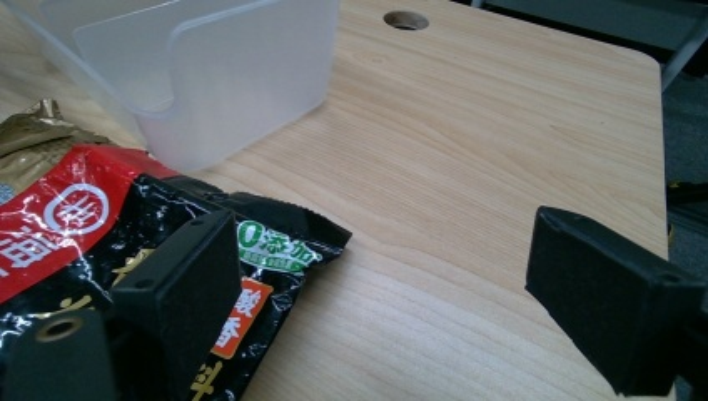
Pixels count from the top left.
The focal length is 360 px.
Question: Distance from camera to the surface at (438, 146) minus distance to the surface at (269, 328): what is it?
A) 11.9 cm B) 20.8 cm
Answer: A

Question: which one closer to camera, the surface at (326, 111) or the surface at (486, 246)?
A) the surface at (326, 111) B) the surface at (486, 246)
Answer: B

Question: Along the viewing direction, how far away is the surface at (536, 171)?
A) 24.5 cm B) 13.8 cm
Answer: A

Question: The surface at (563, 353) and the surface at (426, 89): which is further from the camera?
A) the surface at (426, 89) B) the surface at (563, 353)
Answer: A

